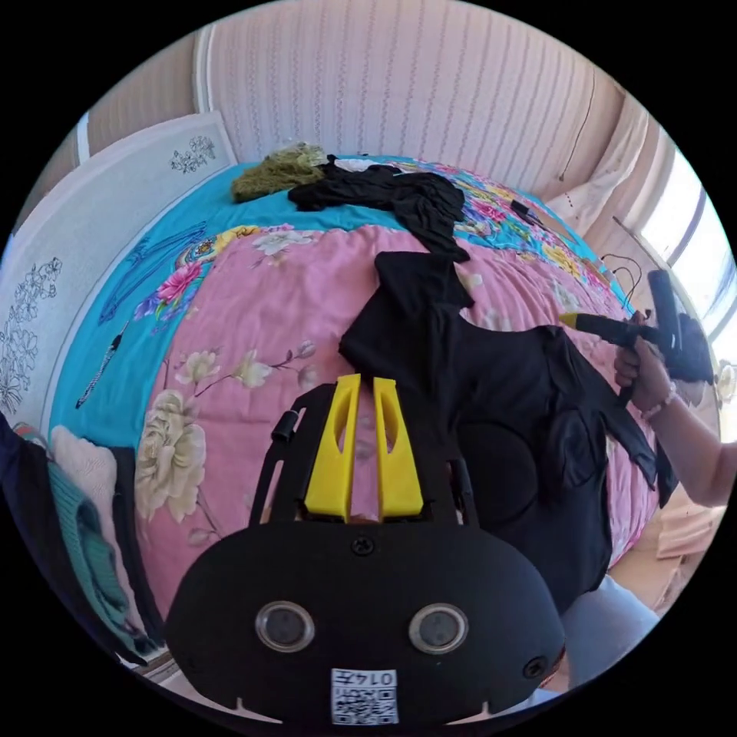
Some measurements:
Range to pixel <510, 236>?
approximately 572 millimetres

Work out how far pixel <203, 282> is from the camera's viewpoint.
approximately 361 millimetres

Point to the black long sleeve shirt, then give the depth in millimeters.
<500, 414>, 276 millimetres

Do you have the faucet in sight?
no

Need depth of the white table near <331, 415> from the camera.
white table not visible

